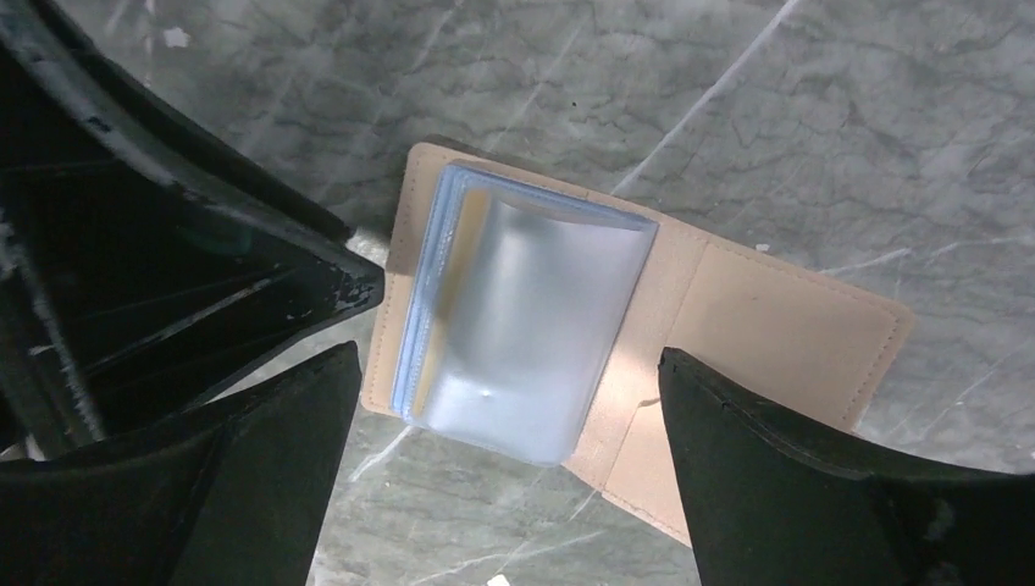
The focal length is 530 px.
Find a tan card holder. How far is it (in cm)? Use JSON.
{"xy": [724, 322], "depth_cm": 17.6}
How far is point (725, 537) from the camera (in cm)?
9.8
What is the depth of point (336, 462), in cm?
13.3
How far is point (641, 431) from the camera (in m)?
0.191
